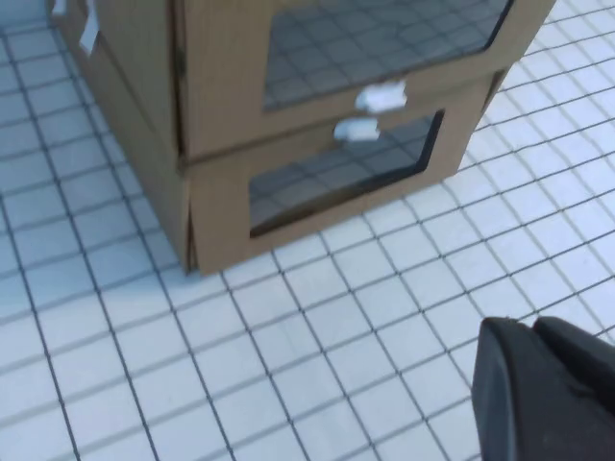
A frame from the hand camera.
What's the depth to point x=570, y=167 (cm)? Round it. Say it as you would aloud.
Sixty centimetres.
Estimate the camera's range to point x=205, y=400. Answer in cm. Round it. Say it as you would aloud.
Forty-three centimetres.
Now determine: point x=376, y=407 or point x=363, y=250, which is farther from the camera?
Point x=363, y=250.
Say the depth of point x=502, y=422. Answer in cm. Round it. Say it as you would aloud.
Ten centimetres.
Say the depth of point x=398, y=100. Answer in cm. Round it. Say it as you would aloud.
Thirty-nine centimetres.
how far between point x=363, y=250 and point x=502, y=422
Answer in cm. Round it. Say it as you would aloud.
Forty-one centimetres.
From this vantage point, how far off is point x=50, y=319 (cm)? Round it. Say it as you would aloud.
Forty-four centimetres.
